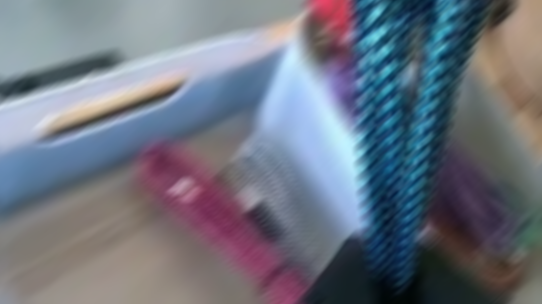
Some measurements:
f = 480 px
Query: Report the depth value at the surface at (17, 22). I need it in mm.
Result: 1195 mm
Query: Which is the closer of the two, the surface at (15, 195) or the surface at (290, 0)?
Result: the surface at (15, 195)
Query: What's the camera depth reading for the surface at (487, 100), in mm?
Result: 291 mm
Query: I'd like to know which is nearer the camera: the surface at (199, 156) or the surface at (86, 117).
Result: the surface at (86, 117)
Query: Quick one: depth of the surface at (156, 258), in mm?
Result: 229 mm
